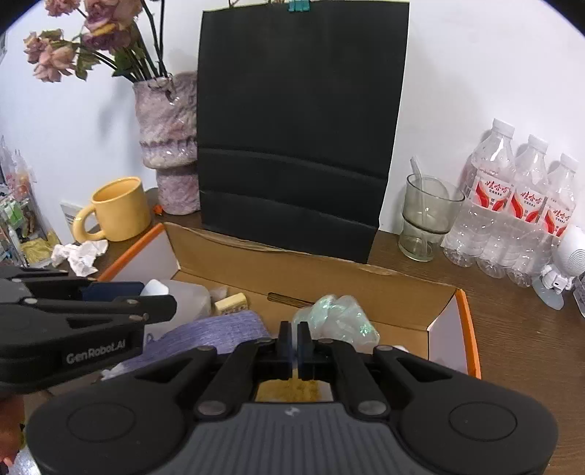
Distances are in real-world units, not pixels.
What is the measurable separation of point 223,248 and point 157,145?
0.217m

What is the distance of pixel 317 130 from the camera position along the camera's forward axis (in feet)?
0.892

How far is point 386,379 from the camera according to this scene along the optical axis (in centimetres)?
7.5

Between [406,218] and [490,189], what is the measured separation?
130 millimetres

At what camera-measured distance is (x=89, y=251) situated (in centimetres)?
33.3

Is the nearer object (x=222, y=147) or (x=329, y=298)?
(x=329, y=298)

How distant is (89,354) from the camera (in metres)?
0.079

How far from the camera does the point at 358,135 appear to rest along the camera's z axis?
0.843 feet

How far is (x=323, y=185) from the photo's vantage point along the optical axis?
30.7 centimetres

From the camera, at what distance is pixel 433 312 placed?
0.249m

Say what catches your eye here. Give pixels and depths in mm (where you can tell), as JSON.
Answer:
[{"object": "iridescent plastic wad", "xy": [340, 318], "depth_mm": 207}, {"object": "cream block", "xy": [230, 303], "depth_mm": 264}, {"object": "glass cup", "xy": [428, 216]}, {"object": "purple cloth", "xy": [216, 333], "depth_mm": 205}]

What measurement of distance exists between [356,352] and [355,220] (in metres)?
0.249

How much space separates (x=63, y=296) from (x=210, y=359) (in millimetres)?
136

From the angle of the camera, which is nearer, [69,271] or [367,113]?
[367,113]

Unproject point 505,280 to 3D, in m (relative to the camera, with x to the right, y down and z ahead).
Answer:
(0.343, 0.028, 0.342)

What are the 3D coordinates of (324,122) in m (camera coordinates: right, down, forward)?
(0.033, -0.151, 0.264)

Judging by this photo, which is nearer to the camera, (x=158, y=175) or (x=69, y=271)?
(x=69, y=271)

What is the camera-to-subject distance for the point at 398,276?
0.774 ft
